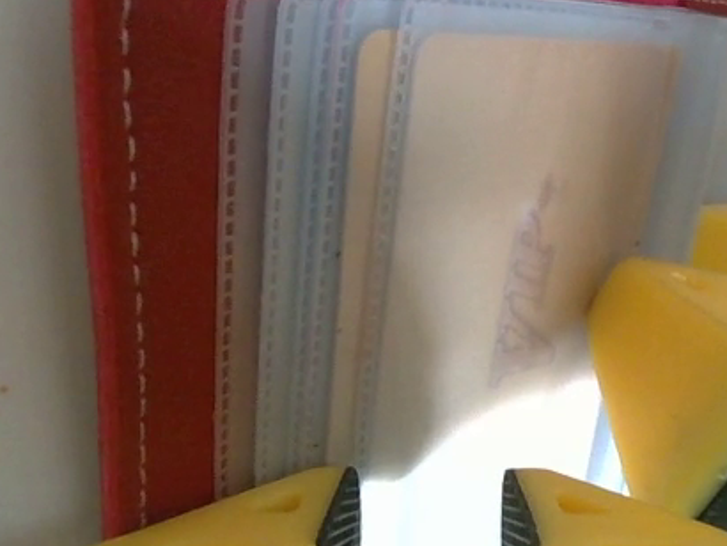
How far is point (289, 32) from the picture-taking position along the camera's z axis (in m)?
0.068

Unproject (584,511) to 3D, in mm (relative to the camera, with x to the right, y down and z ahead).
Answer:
(25, 27, 77)

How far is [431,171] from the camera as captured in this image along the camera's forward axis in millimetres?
84

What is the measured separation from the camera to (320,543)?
0.072m

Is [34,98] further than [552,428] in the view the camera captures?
No

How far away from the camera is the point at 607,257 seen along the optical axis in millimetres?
115

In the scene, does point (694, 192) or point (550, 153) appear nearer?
point (550, 153)

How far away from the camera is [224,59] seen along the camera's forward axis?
66 millimetres

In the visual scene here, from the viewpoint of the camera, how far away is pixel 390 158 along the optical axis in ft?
0.262

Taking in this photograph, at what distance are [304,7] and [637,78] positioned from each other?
0.194 ft

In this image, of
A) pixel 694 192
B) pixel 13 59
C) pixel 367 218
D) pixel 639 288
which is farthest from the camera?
pixel 694 192

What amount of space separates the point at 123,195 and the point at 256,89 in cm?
1.6

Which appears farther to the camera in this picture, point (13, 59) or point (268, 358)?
point (268, 358)

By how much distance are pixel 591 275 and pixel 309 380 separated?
54 millimetres

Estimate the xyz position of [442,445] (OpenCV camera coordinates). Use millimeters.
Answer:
(12, 26, 108)

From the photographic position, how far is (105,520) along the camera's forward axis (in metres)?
0.079

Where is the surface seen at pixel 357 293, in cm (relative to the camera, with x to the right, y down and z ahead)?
(-0.1, 0.2, 8.5)

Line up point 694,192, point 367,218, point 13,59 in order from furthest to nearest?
point 694,192, point 367,218, point 13,59

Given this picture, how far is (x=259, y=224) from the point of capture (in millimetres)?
75

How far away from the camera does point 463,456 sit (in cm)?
11.3

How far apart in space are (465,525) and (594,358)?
1.44 inches

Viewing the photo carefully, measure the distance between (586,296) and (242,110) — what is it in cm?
7.1
